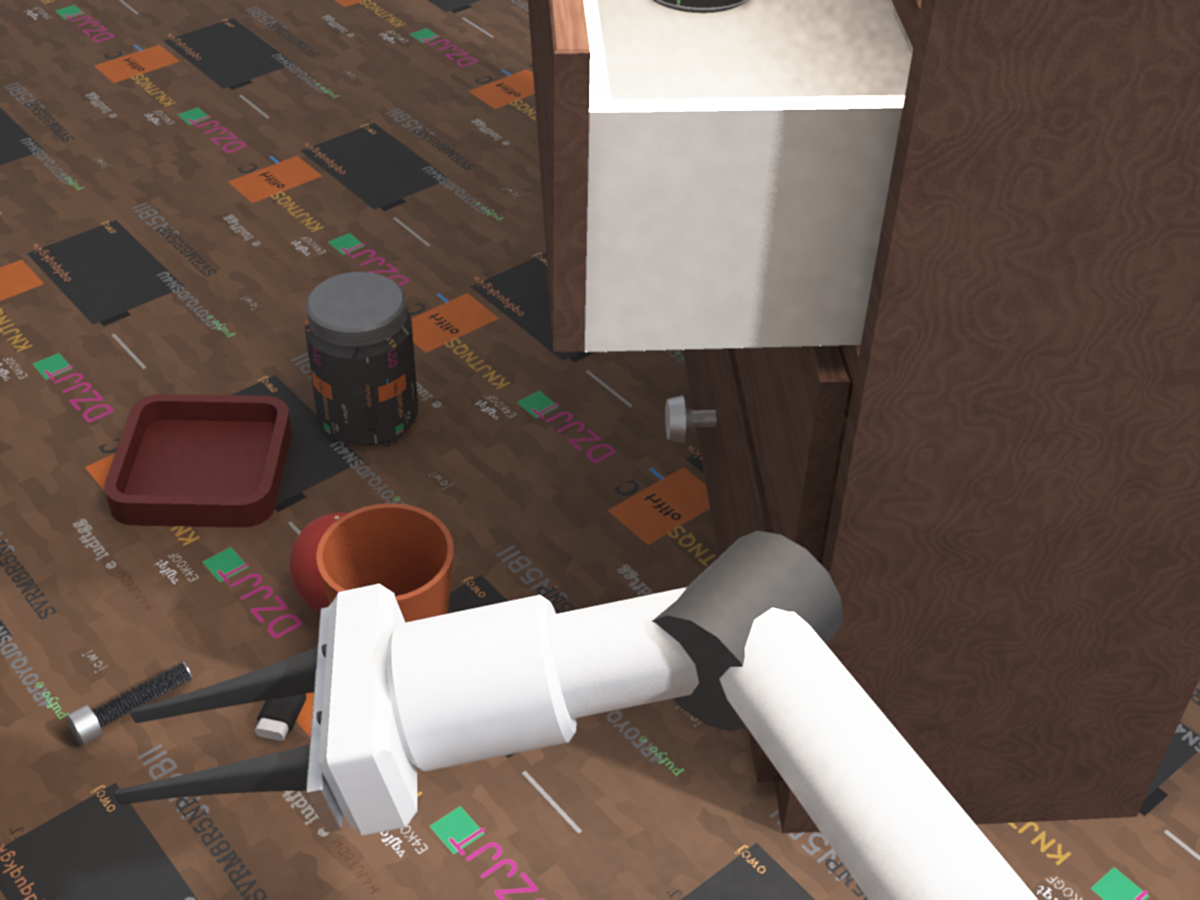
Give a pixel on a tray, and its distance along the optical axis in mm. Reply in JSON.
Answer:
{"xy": [199, 461], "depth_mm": 968}

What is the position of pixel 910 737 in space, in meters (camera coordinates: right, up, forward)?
(0.149, -0.138, 0.730)

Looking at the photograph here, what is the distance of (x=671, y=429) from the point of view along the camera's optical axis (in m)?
0.883

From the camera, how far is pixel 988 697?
0.713 meters

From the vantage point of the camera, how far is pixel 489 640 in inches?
21.85

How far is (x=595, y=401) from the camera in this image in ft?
3.361

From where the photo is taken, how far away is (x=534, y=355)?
3.474ft

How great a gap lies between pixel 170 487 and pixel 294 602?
12.8 centimetres

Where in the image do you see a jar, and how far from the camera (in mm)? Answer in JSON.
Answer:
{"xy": [361, 358], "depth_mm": 931}

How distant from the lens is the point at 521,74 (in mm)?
1348

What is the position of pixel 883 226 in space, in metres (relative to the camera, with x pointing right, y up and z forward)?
(0.101, 0.079, 0.541)

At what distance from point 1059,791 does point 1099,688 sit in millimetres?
83

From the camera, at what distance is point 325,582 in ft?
2.511

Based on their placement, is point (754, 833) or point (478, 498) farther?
point (478, 498)

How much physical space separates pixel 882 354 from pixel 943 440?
5.4 centimetres

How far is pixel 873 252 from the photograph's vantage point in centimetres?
56.2

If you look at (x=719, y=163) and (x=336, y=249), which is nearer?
(x=719, y=163)

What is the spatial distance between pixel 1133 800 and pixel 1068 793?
0.037 metres

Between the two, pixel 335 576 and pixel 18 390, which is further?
pixel 18 390
